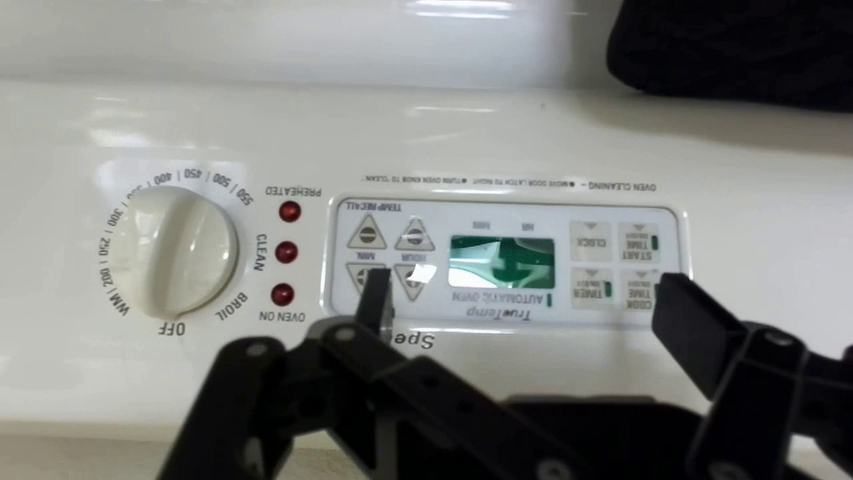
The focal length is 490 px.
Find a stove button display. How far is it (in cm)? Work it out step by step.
Location: (502, 227)
Edge pixels: (328, 257), (686, 272)
Size in pixels = sqrt((686 - 328)**2 + (272 - 257)**2) = 358 px
Actual size ~ 15.0 cm
Depth = focal length * actual size / size in pixels = 490 * 15.0 / 358 = 20.5 cm
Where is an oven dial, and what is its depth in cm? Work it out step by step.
Location: (176, 249)
Edge pixels: (140, 310), (200, 195)
Size in pixels = sqrt((200 - 140)**2 + (310 - 195)**2) = 130 px
Actual size ~ 5.0 cm
Depth = focal length * actual size / size in pixels = 490 * 5.0 / 130 = 18.8 cm
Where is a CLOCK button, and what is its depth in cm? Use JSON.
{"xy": [590, 241], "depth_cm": 20.7}
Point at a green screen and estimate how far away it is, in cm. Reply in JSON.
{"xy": [502, 261], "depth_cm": 20.6}
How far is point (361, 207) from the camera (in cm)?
21.1
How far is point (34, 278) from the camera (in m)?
0.207
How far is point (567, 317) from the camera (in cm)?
20.2
